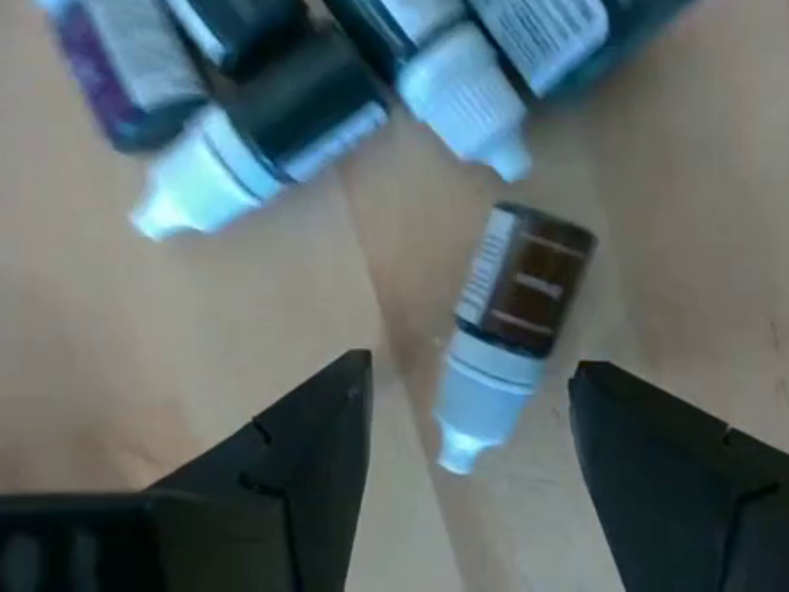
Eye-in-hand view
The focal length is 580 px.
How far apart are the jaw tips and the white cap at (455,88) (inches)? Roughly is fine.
roughly 2 inches

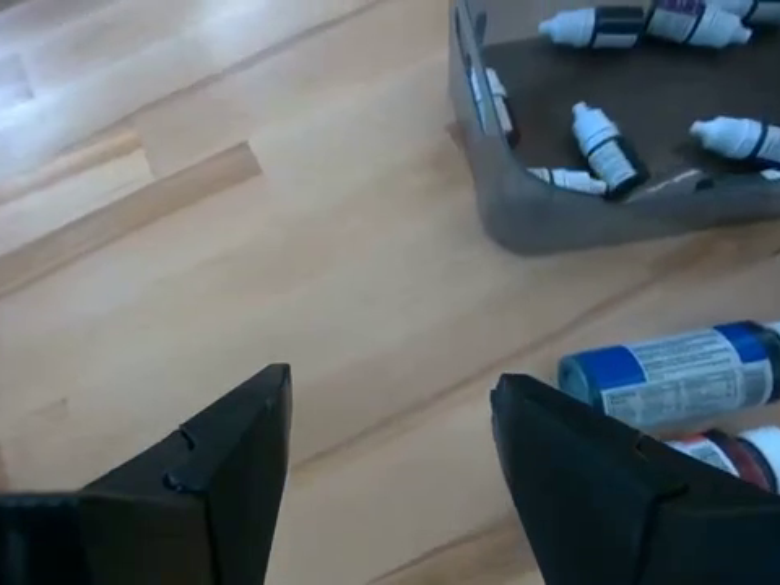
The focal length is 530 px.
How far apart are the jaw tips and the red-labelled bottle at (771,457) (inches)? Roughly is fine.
roughly 7 inches

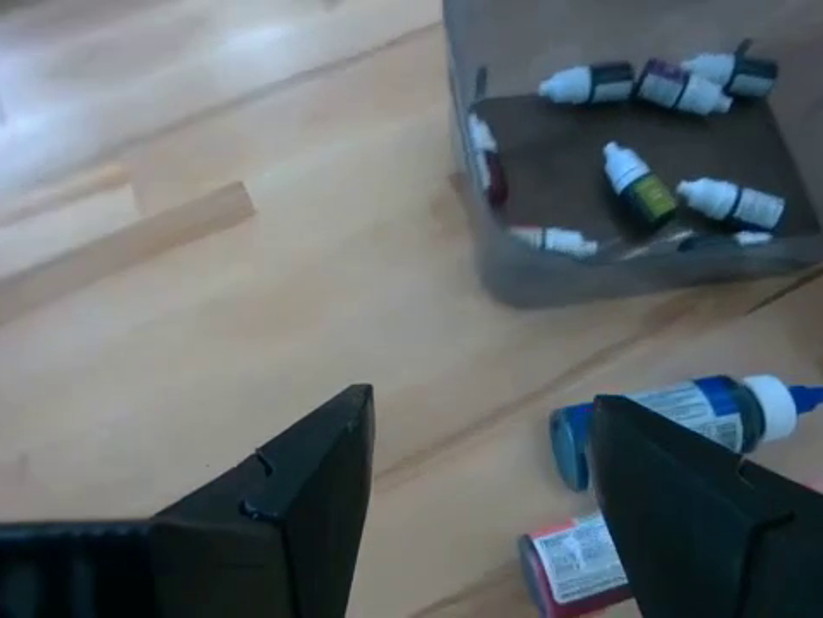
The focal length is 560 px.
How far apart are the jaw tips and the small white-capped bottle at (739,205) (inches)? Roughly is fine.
roughly 8 inches

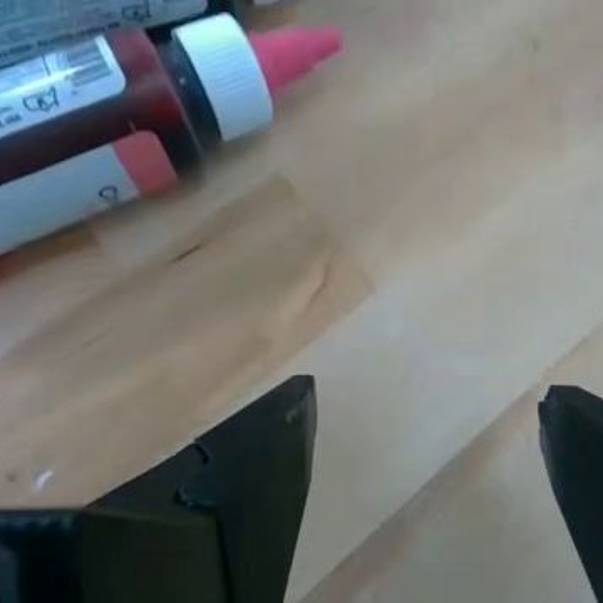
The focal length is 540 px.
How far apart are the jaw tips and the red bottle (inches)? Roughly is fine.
roughly 4 inches

